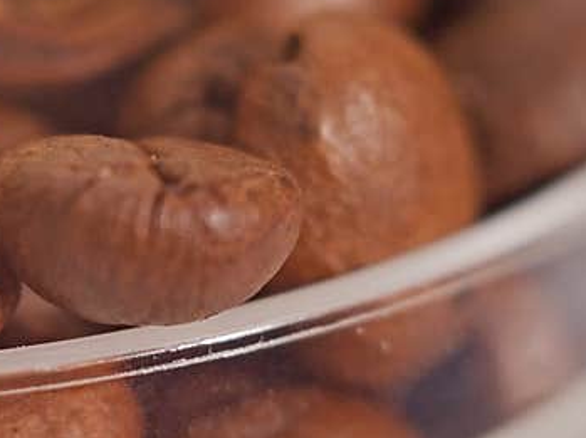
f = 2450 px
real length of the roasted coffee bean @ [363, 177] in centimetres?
1.1
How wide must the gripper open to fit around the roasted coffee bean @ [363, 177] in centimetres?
0.7
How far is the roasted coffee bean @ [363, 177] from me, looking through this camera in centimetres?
7.2
